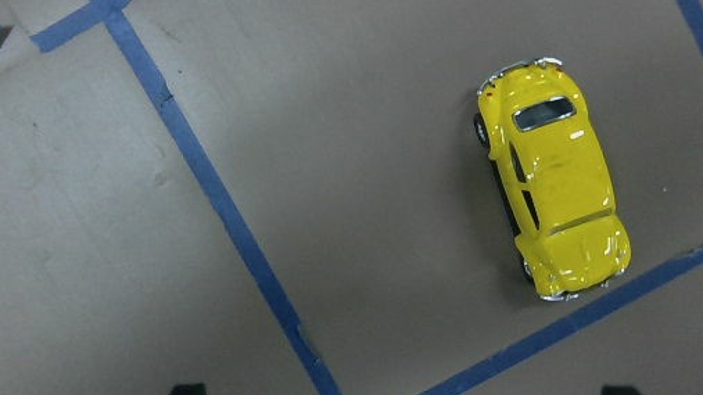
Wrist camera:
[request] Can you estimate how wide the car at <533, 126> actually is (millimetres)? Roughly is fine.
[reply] Around 46 mm, I'd say.
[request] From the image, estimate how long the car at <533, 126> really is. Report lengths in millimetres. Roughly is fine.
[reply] around 102 mm
